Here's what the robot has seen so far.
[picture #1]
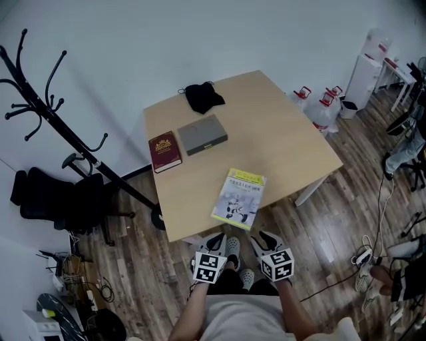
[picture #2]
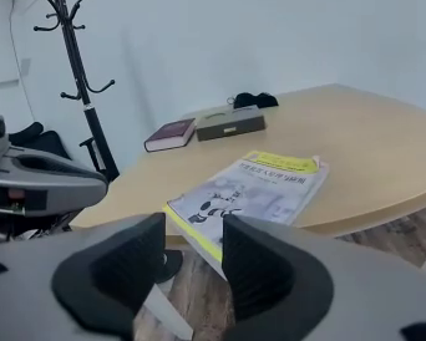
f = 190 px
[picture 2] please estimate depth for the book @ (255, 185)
About 13.2 in.
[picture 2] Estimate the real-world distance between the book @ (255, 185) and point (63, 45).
About 68.8 in.
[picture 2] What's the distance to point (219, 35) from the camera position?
About 36.3 in.
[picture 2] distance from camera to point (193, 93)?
About 44.6 in.
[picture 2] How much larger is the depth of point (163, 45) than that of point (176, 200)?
About 25.0 in.
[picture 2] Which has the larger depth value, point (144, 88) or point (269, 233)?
Point (144, 88).
